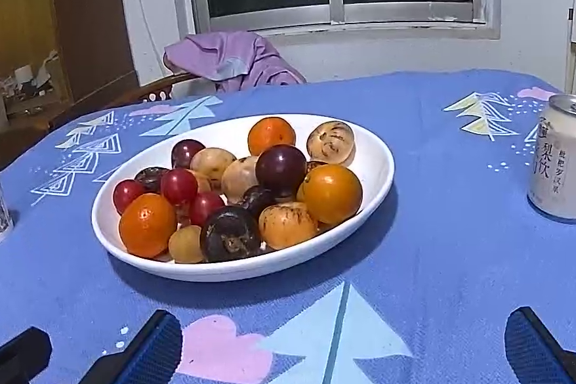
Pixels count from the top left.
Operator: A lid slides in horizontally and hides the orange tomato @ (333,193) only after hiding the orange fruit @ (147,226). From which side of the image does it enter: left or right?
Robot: left
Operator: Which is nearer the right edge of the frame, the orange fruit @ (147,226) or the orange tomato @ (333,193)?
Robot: the orange tomato
